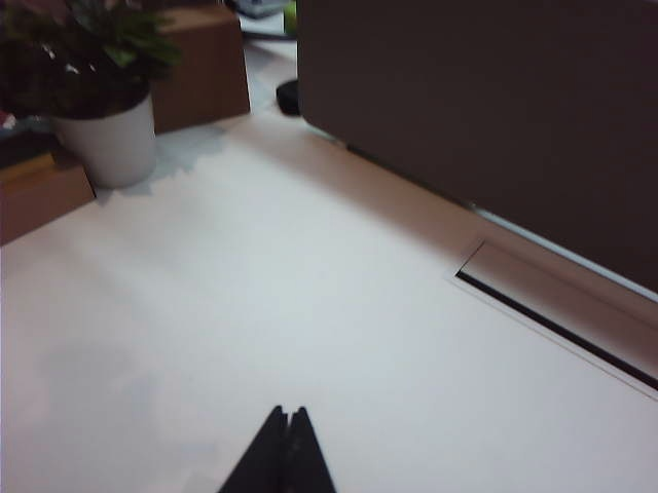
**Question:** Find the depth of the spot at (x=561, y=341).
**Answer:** Approximately 58.3 cm.

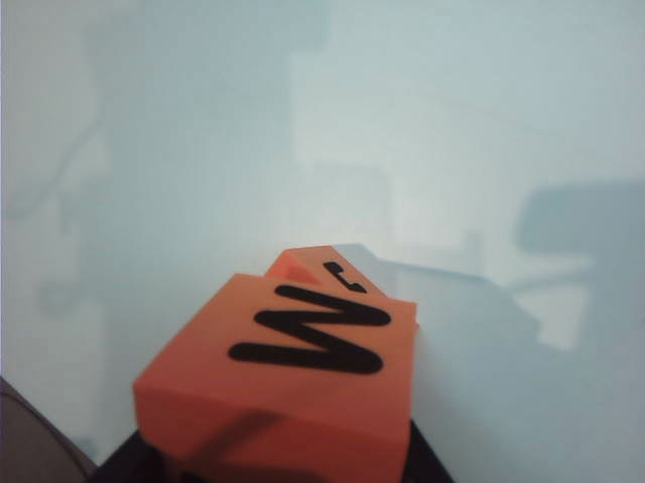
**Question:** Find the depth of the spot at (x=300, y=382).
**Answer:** Approximately 8.8 cm.

